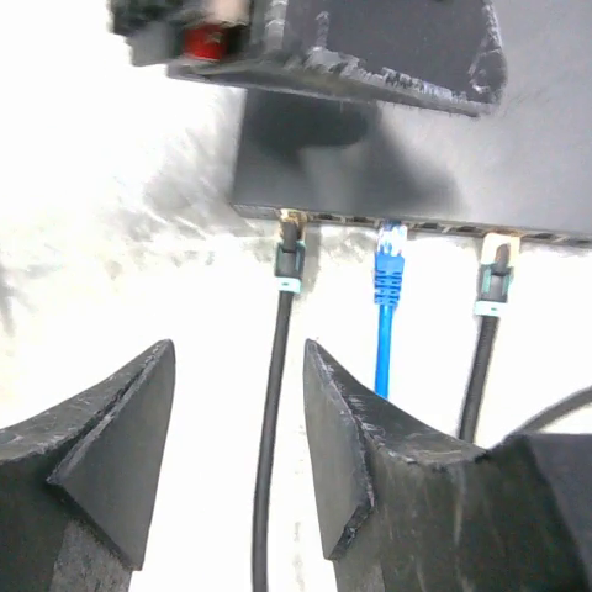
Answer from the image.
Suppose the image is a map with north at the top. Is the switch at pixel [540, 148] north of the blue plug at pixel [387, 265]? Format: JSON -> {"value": "yes"}
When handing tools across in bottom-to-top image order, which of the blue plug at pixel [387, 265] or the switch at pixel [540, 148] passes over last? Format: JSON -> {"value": "the switch"}
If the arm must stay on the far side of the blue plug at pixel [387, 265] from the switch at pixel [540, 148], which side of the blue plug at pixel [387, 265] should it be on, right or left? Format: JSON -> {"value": "left"}
